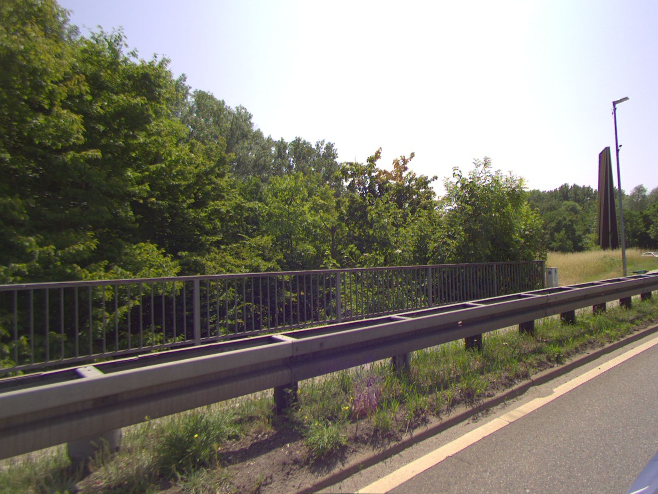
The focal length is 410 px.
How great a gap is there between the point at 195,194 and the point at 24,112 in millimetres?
7282

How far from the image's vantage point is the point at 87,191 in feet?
24.8

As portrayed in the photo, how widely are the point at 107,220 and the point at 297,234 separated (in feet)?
22.3

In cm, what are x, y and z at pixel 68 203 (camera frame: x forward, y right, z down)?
(723, -446, -71)

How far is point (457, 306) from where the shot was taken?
10122 mm

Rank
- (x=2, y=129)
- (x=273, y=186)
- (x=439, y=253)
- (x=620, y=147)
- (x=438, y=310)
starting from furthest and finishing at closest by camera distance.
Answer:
(x=620, y=147)
(x=273, y=186)
(x=439, y=253)
(x=438, y=310)
(x=2, y=129)

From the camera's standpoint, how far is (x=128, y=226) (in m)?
8.68

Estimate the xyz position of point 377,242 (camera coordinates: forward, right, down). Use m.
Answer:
(10.28, 1.24, -0.12)

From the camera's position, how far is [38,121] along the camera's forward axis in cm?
582

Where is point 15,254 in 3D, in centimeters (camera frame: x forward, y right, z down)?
(628, -462, 10)

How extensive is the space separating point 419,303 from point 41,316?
7.05m

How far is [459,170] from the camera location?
1027 cm

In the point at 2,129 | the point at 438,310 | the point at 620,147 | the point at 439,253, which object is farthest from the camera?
the point at 620,147

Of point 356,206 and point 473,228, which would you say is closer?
point 473,228

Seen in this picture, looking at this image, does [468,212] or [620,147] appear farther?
[620,147]

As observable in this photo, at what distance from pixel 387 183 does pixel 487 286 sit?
255 inches

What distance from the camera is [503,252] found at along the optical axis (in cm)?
1110

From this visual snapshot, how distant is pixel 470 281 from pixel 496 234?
5.85 ft

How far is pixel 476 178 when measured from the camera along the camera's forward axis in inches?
434

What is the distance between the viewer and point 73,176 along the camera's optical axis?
7.07 meters

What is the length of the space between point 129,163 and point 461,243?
8.06m

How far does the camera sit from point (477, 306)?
9.50 metres

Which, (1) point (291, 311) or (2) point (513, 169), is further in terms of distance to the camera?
(1) point (291, 311)
